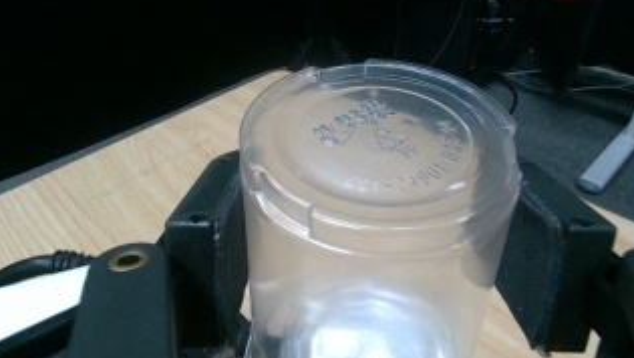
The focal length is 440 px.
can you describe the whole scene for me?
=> a black gripper is holding a clear plastic container with its base facing up, and there's raised lettering and a recycling-style mark moulded into the base. behind it is a light wood-grain tabletop. the background is mostly dark, with some grey floor, a few cables and a pale bar on the right.
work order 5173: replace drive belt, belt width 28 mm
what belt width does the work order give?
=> the belt width is 28 mm.
Would you say the spot at (113,290) or the top cup seen at (377,135) is farther from the camera?
=> the top cup seen at (377,135)
How far do you reckon the spot at (528,278) is from the top cup seen at (377,135)? Round it.
=> around 4 cm
Depth comparison between the spot at (373,127) and the spot at (190,27): which is farther?
=> the spot at (190,27)
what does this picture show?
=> a clear plastic container, held upside down between two black gripper fingers above a light wooden table.
